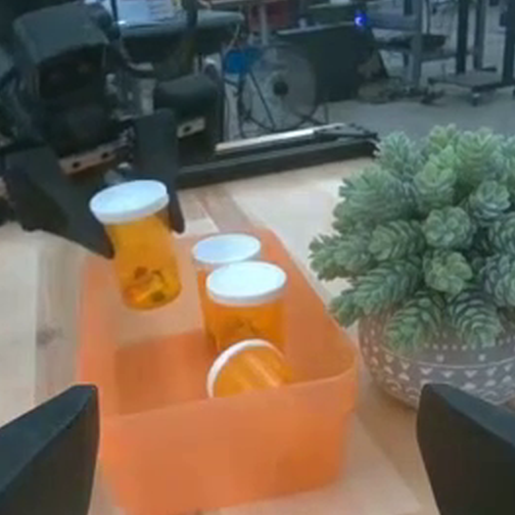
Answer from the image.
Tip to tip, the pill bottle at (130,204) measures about 3 inches.
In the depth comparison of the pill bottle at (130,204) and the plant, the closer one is the plant.
